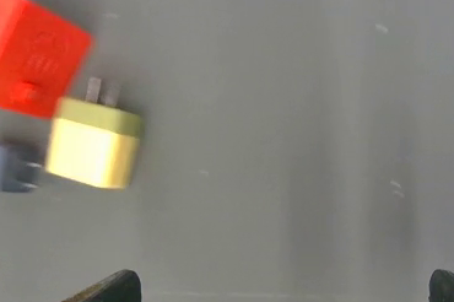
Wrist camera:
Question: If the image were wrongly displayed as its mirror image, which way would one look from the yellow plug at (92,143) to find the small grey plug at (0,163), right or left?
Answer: right

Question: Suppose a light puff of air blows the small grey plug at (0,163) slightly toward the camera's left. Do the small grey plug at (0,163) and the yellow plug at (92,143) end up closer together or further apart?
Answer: further apart

